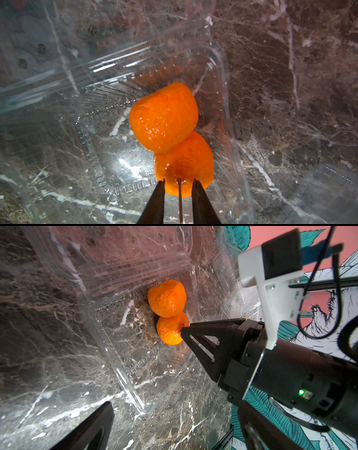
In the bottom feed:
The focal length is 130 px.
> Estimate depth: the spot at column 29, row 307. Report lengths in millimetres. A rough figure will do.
103 mm.
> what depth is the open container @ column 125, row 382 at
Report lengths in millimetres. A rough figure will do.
181 mm.
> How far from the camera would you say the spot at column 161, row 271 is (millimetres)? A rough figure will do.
220 mm.
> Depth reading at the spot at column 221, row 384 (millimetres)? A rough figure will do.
134 mm.
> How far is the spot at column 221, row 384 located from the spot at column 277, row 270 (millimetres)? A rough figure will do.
107 mm.
